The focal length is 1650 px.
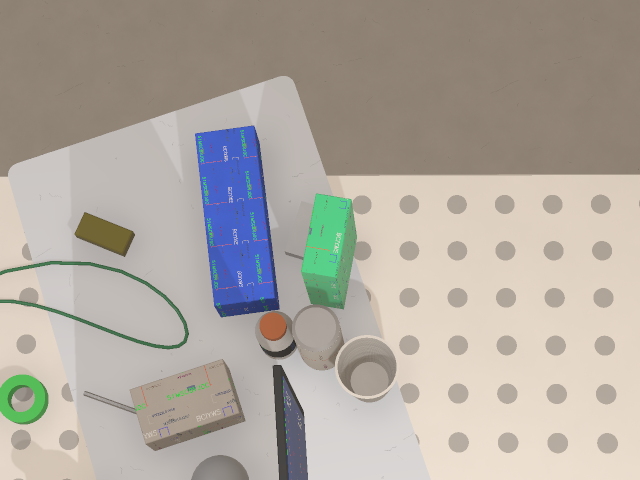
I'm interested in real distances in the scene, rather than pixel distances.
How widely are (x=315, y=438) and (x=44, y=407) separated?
31.9 cm

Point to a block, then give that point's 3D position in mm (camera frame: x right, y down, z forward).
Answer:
(104, 234), at (-256, -7, 1966)

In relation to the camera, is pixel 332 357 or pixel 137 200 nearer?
pixel 332 357

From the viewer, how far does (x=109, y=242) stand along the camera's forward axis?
196.3 cm

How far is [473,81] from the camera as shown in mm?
2957

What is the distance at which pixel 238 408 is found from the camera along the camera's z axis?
1.861 meters

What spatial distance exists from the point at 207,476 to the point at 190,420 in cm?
6.5

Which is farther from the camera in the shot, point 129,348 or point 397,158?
point 397,158

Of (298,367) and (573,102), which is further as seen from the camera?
(573,102)

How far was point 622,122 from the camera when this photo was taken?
9.589ft

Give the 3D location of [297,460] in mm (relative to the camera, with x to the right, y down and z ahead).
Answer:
(-22, 219, 1637)

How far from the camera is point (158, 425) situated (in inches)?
73.04

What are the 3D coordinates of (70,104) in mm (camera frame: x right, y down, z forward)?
(-452, -245, 2990)

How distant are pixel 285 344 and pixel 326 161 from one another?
1.097 meters

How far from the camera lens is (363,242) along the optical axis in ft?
6.448

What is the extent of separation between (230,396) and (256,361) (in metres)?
0.090

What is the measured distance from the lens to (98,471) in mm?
1918

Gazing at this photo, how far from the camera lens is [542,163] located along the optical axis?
9.558 feet
